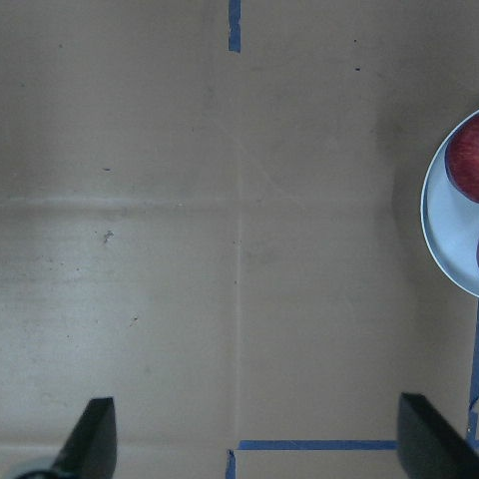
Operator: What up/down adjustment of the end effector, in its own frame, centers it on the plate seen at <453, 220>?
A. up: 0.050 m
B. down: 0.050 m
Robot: A
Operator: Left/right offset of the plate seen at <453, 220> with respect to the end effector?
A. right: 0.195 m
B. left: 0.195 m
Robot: A
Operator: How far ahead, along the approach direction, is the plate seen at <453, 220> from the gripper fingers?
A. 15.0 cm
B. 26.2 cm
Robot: B
